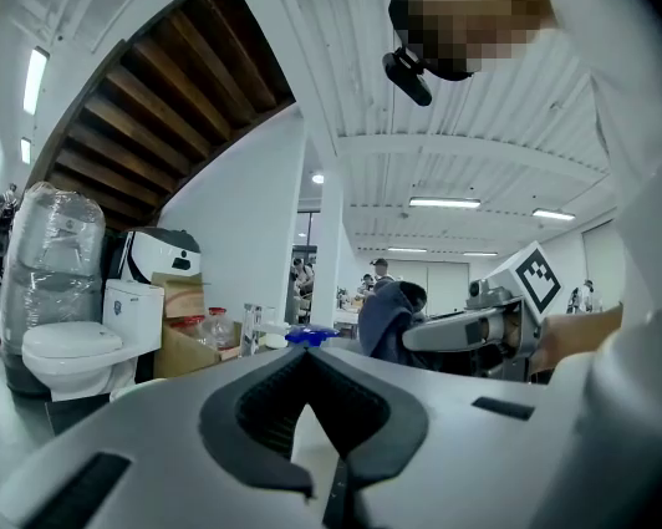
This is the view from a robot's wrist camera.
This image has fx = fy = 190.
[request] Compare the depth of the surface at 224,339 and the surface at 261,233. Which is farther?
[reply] The surface at 261,233
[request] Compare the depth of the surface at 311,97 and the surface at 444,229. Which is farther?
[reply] The surface at 444,229
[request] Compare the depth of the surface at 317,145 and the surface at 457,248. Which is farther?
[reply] The surface at 457,248
